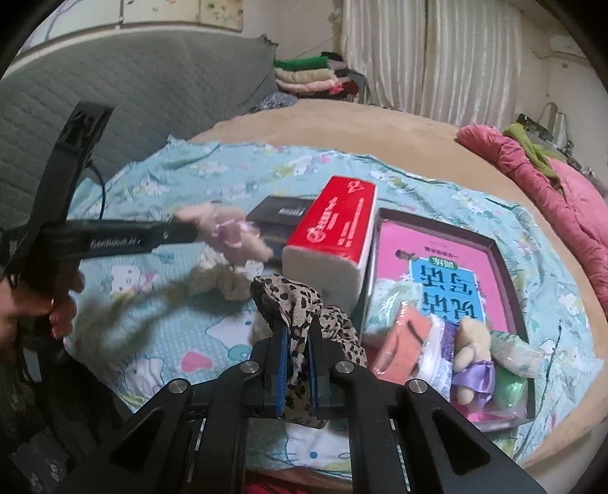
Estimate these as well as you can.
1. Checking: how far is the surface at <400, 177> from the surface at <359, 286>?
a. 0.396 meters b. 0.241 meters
a
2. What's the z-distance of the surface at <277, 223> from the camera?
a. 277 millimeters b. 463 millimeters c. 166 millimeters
a
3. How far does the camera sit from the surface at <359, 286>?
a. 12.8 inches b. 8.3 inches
b
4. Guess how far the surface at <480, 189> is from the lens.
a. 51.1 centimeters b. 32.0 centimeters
a
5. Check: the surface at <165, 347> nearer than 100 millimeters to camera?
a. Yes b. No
b
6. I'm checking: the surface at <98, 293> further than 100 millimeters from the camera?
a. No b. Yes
b
